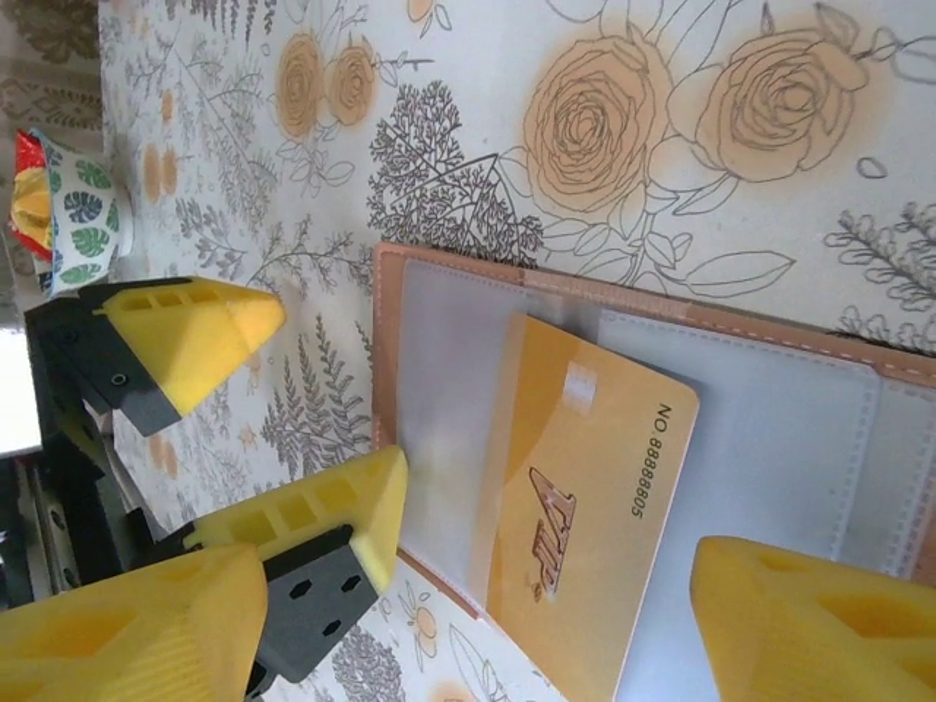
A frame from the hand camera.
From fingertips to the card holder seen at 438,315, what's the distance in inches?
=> 4 inches
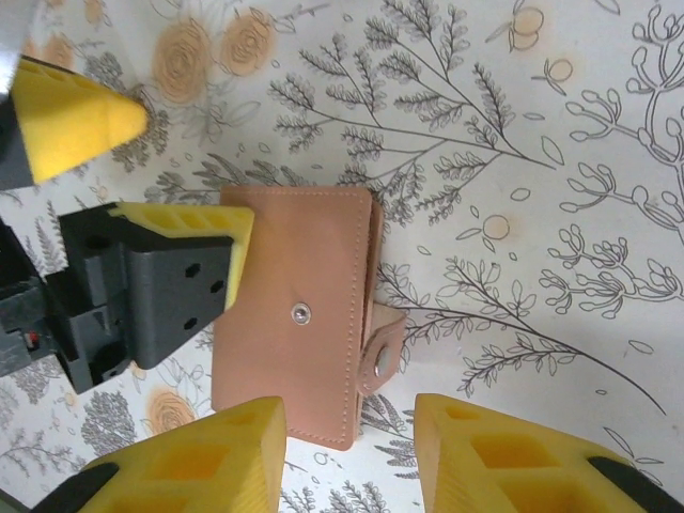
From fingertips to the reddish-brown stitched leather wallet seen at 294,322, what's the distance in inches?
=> 3 inches
